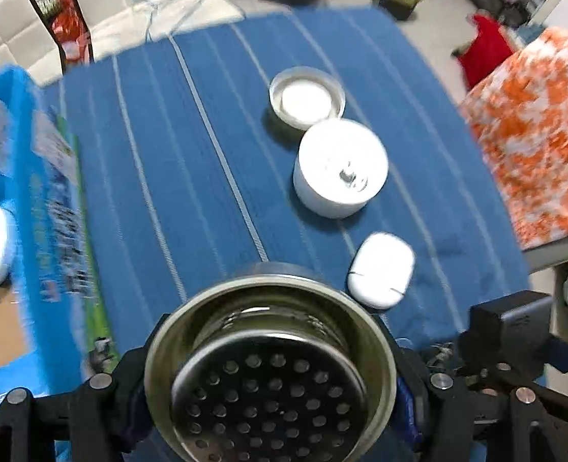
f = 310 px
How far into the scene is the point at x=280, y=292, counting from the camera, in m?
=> 0.088
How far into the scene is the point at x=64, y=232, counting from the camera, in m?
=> 0.177
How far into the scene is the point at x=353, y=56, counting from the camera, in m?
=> 0.301
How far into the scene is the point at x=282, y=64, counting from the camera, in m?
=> 0.288
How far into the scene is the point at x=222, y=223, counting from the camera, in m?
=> 0.243
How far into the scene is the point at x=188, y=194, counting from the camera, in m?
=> 0.246
